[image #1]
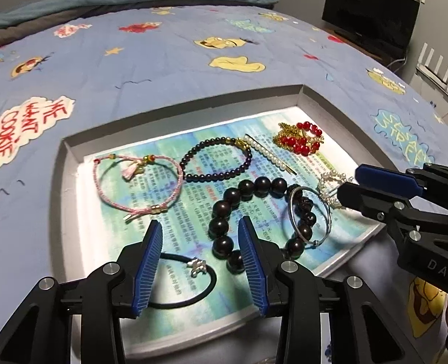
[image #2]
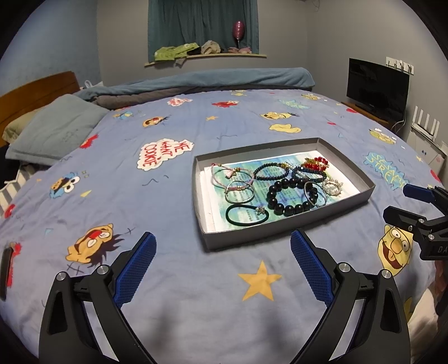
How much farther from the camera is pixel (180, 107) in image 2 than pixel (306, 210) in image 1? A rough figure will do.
59cm

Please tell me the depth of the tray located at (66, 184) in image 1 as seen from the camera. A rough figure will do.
16cm

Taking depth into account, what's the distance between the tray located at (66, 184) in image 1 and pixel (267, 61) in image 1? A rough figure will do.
40cm

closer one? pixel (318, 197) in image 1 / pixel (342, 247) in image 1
pixel (342, 247) in image 1

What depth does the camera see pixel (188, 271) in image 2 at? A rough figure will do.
19cm

